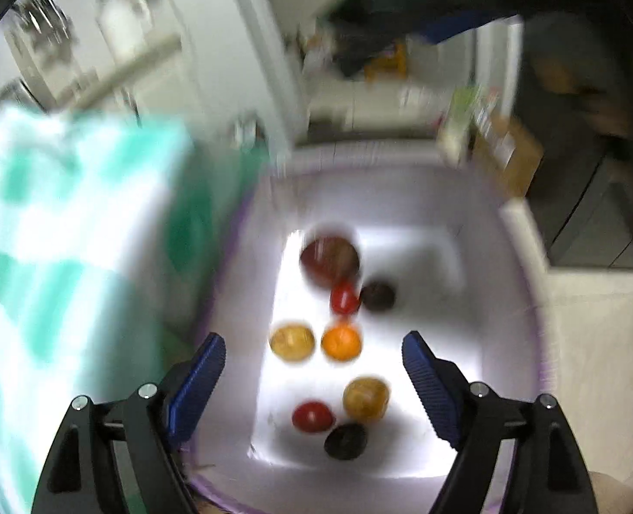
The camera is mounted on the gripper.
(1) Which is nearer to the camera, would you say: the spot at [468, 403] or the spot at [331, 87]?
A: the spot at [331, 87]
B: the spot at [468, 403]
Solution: B
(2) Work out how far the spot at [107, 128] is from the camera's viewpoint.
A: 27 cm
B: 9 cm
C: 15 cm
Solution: C
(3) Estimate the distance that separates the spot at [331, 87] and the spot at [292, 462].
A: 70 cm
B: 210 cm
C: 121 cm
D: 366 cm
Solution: B
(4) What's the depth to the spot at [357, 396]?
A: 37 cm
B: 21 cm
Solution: B
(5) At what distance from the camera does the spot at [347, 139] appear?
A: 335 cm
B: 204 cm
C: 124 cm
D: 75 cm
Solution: C
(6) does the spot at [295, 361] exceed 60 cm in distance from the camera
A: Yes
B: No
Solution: B
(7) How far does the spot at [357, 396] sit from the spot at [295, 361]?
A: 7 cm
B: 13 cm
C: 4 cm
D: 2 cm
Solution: A
